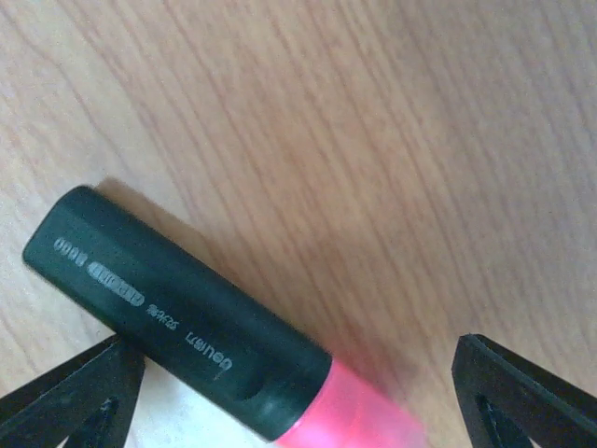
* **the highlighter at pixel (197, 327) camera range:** 8.3 centimetres
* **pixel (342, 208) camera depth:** 9.4 centimetres
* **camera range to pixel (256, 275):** 9.6 centimetres
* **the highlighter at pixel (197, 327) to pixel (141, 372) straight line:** 2.8 centimetres
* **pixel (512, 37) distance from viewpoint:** 9.0 centimetres
